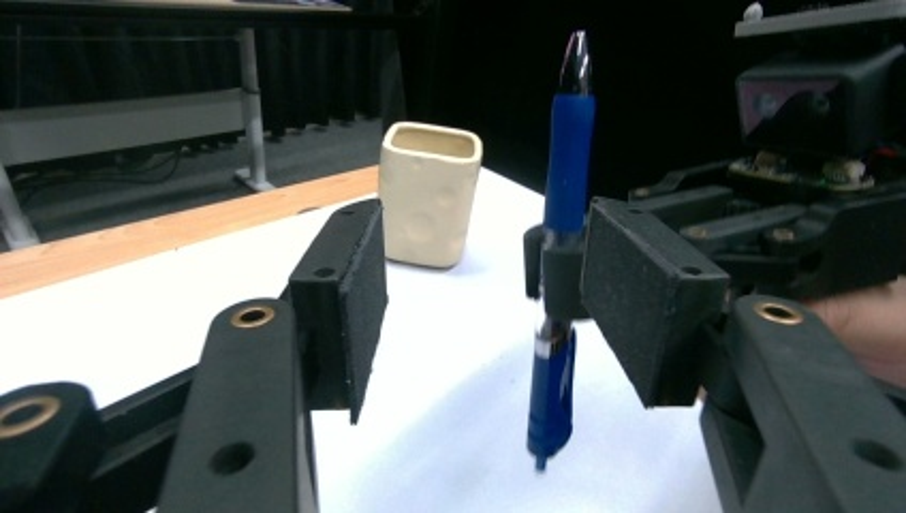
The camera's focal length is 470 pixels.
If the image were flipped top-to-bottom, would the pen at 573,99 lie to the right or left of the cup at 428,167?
Right.
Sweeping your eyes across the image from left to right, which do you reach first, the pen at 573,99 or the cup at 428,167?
The cup.
